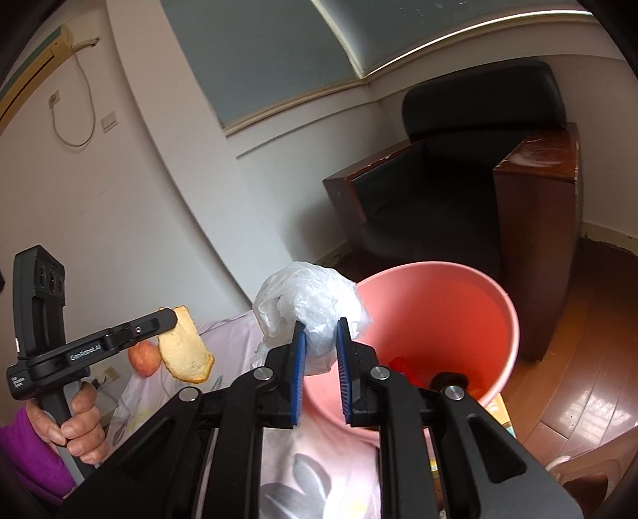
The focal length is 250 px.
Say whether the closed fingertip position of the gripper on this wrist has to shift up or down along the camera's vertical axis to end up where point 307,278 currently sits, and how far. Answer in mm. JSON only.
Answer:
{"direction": "up", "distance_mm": 28}

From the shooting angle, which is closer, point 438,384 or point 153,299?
point 438,384

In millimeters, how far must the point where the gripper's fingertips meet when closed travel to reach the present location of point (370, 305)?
209

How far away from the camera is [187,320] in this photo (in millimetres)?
198

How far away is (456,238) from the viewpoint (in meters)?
0.587

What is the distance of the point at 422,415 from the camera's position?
6.1cm

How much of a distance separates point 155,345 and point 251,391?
0.549 metres

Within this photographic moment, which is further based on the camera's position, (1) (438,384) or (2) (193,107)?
(2) (193,107)

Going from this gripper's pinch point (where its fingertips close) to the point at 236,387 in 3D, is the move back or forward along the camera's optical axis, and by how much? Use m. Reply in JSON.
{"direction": "back", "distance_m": 0.061}

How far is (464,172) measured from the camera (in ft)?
2.680

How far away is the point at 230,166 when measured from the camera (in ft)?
3.033

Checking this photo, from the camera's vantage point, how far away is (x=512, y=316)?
0.548ft

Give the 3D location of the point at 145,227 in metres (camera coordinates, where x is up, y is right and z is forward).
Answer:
(0.166, -0.816, 0.930)

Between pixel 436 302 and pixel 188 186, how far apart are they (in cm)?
97.8

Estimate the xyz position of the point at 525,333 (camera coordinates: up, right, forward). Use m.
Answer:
(-0.188, 0.550, 0.466)

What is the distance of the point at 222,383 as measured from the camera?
32.4cm

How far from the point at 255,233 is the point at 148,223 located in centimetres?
53.2

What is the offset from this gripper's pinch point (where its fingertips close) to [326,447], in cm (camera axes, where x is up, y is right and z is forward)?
(-14.7, 0.5, 6.6)

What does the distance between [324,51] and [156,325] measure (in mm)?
1653

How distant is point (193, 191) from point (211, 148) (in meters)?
0.194

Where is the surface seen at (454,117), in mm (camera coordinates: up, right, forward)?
(609, 563, 785)

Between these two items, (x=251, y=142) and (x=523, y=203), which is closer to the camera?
(x=523, y=203)

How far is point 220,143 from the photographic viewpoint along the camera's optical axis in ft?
2.887

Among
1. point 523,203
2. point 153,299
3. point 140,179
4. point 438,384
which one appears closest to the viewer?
point 438,384

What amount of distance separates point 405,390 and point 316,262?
140.3cm

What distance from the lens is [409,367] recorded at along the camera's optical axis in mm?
362

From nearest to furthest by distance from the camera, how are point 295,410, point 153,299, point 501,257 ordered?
point 295,410 → point 501,257 → point 153,299
